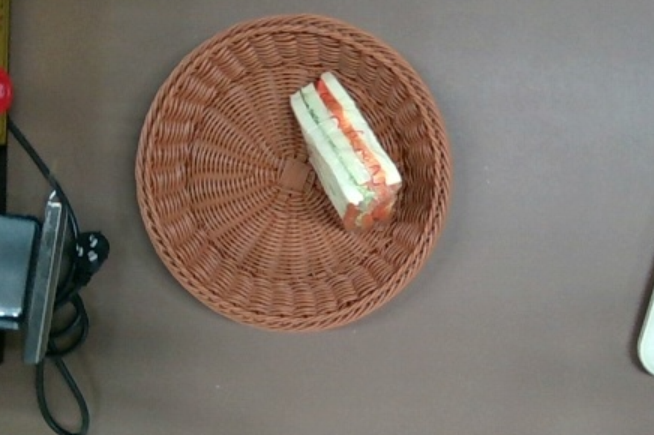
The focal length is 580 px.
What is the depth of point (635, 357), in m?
0.625
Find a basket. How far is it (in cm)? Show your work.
Pixel: (206, 224)
Edges: (135, 172), (452, 172)
Apparent span = 452 - 135 = 317 px
Physical span ~ 29.3 cm
Distance from the camera = focal length * physical span / apparent span = 580 * 29.3 / 317 = 53.6 cm
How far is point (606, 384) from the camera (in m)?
0.629
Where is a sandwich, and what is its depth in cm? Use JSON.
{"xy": [345, 152], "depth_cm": 49.2}
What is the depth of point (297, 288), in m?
0.585
